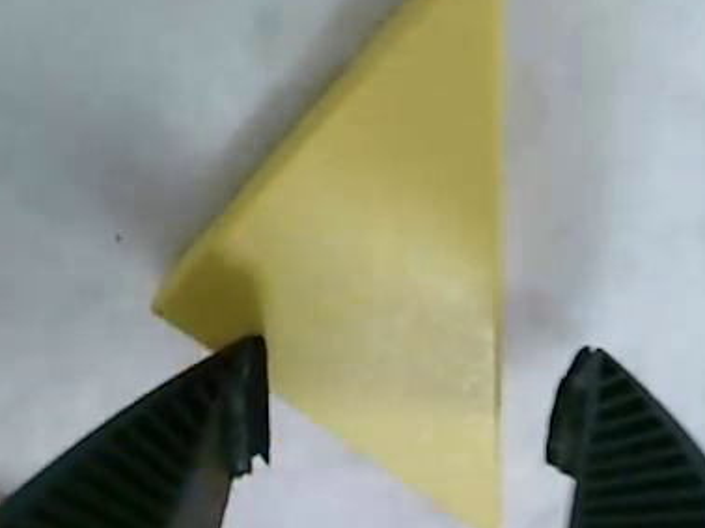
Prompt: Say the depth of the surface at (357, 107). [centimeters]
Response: around 10.4 centimeters

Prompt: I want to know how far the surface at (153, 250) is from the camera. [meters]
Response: around 0.120 meters

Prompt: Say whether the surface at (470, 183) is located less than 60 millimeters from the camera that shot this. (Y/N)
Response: N

